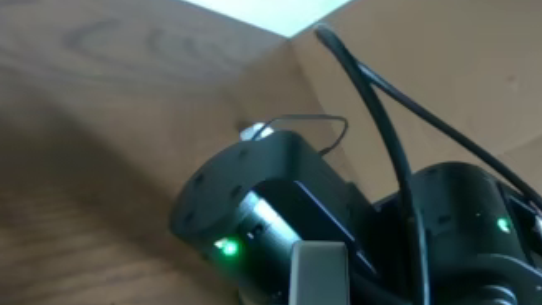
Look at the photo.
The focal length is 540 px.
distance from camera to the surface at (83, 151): 0.470 m
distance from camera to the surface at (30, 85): 0.454 m
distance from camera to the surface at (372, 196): 1.096 m
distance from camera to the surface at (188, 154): 0.610 m
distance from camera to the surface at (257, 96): 0.866 m
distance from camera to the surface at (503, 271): 0.228 m
